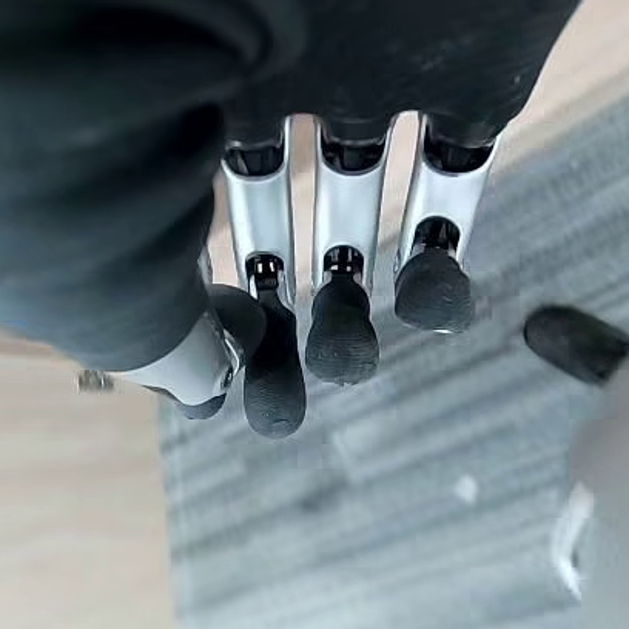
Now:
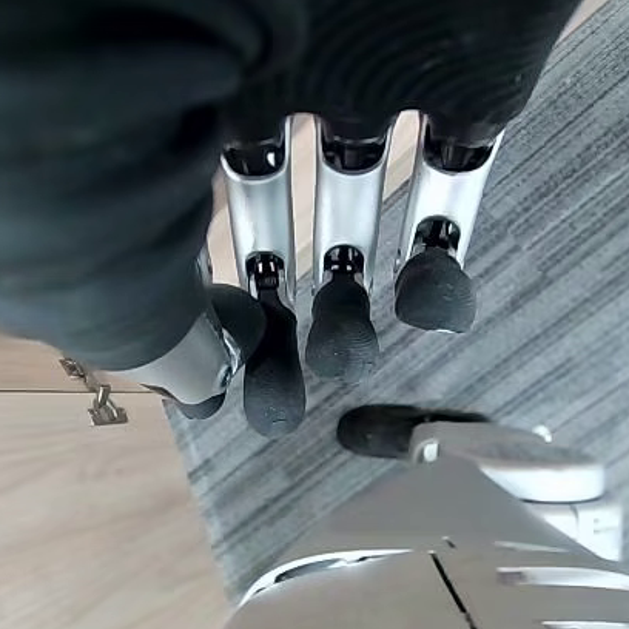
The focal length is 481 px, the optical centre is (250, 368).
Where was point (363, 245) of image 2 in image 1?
on the gripper
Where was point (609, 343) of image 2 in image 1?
[562, 425]
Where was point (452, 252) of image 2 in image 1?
on the gripper
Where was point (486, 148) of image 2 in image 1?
on the gripper
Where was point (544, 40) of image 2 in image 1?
on the gripper
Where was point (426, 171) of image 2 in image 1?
on the gripper
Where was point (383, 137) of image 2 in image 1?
on the gripper
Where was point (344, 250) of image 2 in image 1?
on the gripper
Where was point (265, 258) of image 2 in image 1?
on the gripper
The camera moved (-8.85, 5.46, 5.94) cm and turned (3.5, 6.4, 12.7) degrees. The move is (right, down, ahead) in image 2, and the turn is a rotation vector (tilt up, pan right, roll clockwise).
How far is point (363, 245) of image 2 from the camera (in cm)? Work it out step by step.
Same point in image 1: it moves with the camera, so can't triangulate
Depth by eye ≈ 13.8 cm
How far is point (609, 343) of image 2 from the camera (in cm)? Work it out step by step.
Same point in image 1: (562, 425)
Lens distortion: small
With the camera's turn undone = (562, 425) rotated by (-3.5, -6.4, -12.7) degrees = (500, 390)
Shift in x = 500 - 609 = -109 px
Pixels from centre = 500 - 250 = 250 px
Depth = (focal length * move right - pixels from centre * move ahead) / shift = (481 * (-8.85) - 250 * 5.94) / (-109) = (-4256.85 - 1485) / (-109) = -5741.85 / (-109) = 52.7 cm
